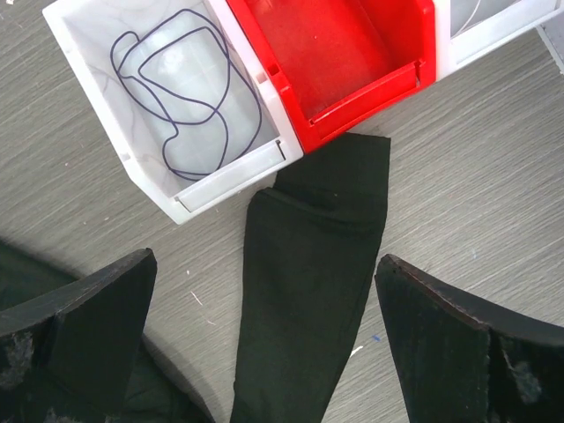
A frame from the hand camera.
What is the depth value of the surface at column 62, row 140, in mm?
351
Measure how far the surface at column 291, row 94 and the surface at column 62, row 140 are from each other. Report lengths in mm.
229
Camera-to-surface at column 337, row 113 range, in mm?
299
How far off is the surface at column 5, row 30 from whoever took this picture, in mm?
352
Depth of the surface at column 20, row 273 from the viewer, in mm?
340
Given the surface at column 328, row 182 and the surface at column 291, row 94, return the one farther from the camera.
surface at column 328, row 182
Is the surface at column 160, row 250 in excess of 660 mm from the lens?
no
